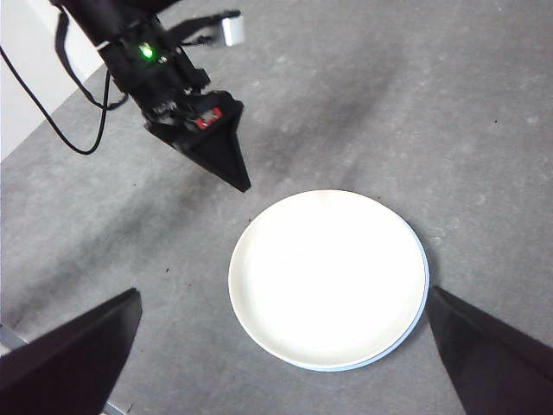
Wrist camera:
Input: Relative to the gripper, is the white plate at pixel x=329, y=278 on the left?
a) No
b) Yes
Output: a
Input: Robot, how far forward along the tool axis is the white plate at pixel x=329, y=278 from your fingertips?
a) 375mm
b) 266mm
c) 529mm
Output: b
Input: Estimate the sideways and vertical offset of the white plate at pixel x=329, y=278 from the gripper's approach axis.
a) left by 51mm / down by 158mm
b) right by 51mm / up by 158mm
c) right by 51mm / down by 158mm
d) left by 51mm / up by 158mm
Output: c
